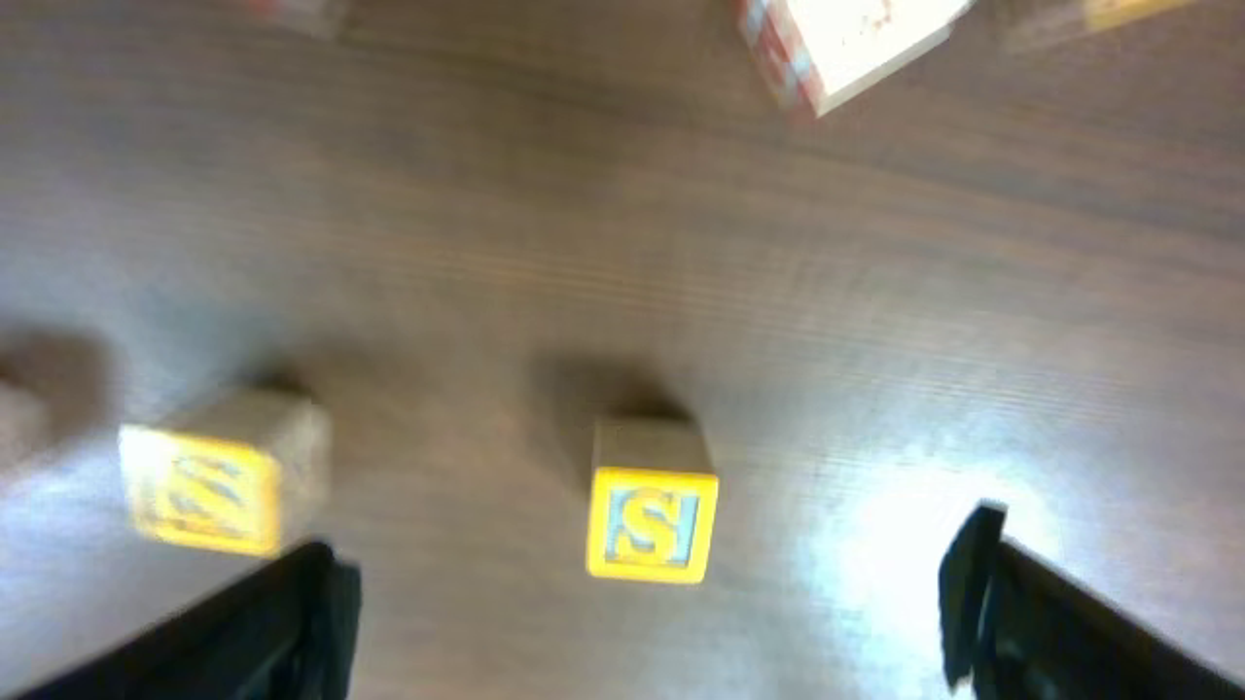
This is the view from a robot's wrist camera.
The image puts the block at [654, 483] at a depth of 14.8 centimeters.
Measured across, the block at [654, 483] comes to 2.9 centimeters.
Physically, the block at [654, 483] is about 4.2 centimeters in length.
